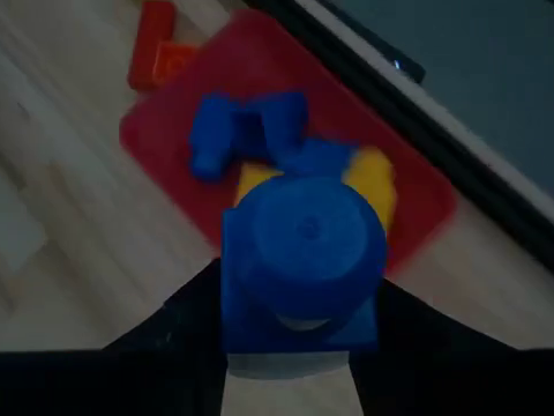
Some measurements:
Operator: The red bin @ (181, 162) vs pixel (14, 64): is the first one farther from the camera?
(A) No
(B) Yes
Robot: (A) No
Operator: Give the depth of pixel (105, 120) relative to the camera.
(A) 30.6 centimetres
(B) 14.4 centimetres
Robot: (A) 30.6 centimetres
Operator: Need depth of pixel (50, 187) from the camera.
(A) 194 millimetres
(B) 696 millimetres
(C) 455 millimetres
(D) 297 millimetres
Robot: (D) 297 millimetres
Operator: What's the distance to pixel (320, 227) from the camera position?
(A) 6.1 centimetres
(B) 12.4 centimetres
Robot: (A) 6.1 centimetres
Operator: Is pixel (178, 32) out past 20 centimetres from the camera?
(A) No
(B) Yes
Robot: (B) Yes
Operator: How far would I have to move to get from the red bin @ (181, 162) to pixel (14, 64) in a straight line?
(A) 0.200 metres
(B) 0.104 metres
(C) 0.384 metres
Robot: (A) 0.200 metres
